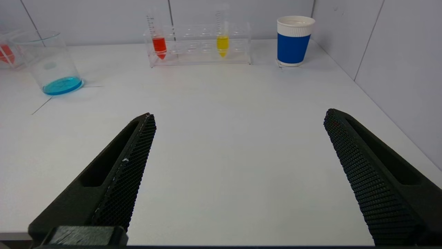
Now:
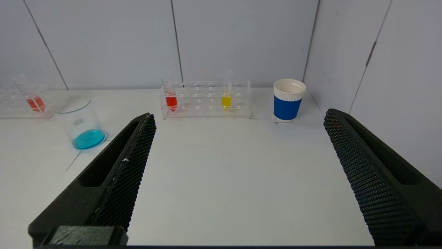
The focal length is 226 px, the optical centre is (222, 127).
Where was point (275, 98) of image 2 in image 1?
[279, 36]
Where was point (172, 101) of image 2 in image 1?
[160, 44]
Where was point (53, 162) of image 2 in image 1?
[18, 107]
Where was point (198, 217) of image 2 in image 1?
[187, 154]
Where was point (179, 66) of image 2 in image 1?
[169, 15]
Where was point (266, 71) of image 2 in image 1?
[268, 19]
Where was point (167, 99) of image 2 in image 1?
[155, 41]
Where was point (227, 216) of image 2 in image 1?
[224, 152]
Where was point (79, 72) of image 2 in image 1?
[56, 24]
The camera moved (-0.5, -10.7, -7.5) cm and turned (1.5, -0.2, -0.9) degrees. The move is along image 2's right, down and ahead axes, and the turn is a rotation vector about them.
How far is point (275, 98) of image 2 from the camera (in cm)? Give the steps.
Same point in image 1: (279, 36)
Lens distortion: small
Without the rotation = (279, 36) rotated by (-1.5, 0.2, 0.9) degrees = (281, 44)
Disparity in y = 44 - 98 = -54 px
Pixels from centre = 44 - 127 = -83 px
Depth = (focal length * move down - pixels from centre * move ahead) / disparity = (226 * (-10.7) - (-83) * (-7.5)) / (-54) = (-2418.2 - 622.5) / (-54) = -3040.7 / (-54) = 56.3 cm
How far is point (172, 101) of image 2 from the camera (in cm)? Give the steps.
Same point in image 1: (160, 44)
Lens distortion: small
Without the rotation = (160, 44) rotated by (-1.5, 0.2, 0.9) degrees = (163, 50)
Disparity in y = 50 - 101 = -51 px
Pixels from centre = 50 - 127 = -77 px
Depth = (focal length * move down - pixels from centre * move ahead) / disparity = (226 * (-10.7) - (-77) * (-7.5)) / (-51) = (-2418.2 - 577.5) / (-51) = -2995.7 / (-51) = 58.7 cm
